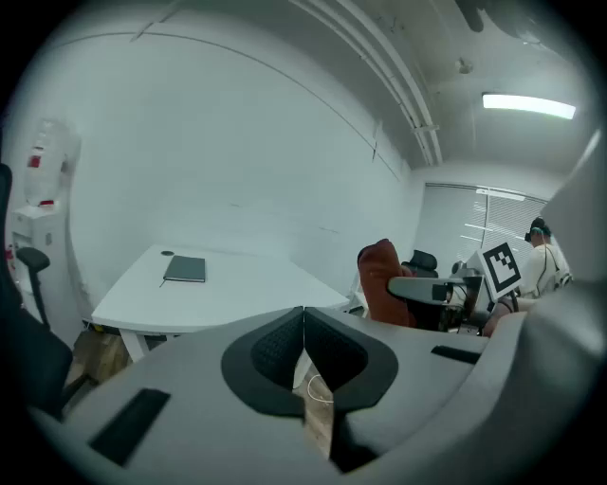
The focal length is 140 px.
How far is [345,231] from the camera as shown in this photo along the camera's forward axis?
158.3cm

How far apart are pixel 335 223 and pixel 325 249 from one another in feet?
0.96

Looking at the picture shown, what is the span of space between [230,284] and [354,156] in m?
1.69

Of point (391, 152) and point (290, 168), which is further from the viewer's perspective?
point (391, 152)

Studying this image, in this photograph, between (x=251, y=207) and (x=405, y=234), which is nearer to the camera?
(x=251, y=207)

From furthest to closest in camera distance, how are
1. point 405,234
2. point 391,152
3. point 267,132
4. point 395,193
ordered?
point 405,234
point 395,193
point 391,152
point 267,132

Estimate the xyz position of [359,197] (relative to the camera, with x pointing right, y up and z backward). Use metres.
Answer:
(0.660, 0.531, -1.617)

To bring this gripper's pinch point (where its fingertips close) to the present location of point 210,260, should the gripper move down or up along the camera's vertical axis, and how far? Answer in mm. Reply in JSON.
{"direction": "down", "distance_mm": 53}

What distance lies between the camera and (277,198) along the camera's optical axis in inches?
41.07

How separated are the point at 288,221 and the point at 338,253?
0.73 metres

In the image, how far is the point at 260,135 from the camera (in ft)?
2.81

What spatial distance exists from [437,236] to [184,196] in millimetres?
3673

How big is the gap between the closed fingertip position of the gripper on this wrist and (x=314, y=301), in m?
0.56

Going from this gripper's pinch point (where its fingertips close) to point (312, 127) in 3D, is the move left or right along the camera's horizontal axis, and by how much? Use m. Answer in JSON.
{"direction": "right", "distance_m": 0.060}

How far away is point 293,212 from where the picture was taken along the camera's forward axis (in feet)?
3.77

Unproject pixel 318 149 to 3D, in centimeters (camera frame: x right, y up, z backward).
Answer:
(12.0, 83.4, -115.6)

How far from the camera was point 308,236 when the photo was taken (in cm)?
128.9

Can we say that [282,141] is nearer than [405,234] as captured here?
Yes

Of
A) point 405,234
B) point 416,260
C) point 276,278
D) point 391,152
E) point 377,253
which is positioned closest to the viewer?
point 377,253

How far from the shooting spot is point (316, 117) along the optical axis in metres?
1.07

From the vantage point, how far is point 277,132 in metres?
0.92

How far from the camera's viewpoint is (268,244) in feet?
3.53

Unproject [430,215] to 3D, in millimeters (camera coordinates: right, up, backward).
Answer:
(2543, 533, -2347)

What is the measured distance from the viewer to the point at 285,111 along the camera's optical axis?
2.954 feet

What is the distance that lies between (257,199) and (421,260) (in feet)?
6.22

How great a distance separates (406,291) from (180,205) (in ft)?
3.45

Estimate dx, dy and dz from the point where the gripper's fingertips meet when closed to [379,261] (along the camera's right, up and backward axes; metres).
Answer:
(0.099, 0.024, -0.080)
